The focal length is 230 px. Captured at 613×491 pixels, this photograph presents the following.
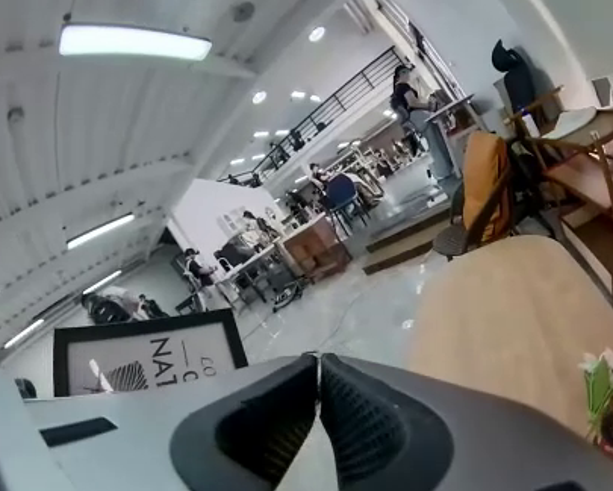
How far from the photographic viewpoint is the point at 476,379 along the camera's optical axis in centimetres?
38.4

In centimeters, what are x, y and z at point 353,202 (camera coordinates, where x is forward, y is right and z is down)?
(322.4, 67.2, -62.1)

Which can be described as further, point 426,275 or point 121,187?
point 121,187

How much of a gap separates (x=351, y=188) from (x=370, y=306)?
1859 millimetres

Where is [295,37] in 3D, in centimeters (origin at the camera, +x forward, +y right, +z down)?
(206.0, -14.8, -234.0)

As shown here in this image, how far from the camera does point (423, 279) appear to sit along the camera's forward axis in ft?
5.488

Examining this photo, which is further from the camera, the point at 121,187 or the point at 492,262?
the point at 121,187

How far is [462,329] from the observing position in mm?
528

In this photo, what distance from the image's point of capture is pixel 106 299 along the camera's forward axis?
140.7 centimetres

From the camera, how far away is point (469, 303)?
0.584 metres

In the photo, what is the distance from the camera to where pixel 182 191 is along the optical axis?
13.368ft

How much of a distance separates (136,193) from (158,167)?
82.1 centimetres

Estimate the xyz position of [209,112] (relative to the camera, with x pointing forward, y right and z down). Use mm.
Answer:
(2917, -1408, -1893)

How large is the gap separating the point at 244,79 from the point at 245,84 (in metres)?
0.064

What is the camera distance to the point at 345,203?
125.63 inches

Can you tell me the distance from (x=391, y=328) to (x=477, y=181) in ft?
3.425

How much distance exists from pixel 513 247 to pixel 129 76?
3.011 m

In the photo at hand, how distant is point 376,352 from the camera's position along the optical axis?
52.45 inches

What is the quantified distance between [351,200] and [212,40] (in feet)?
8.385

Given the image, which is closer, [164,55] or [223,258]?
[164,55]

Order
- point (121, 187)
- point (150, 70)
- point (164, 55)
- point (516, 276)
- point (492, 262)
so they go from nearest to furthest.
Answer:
point (516, 276), point (492, 262), point (164, 55), point (150, 70), point (121, 187)

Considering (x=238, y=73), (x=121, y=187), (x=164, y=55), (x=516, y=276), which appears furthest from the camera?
(x=121, y=187)

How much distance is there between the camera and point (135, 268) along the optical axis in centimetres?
486.8
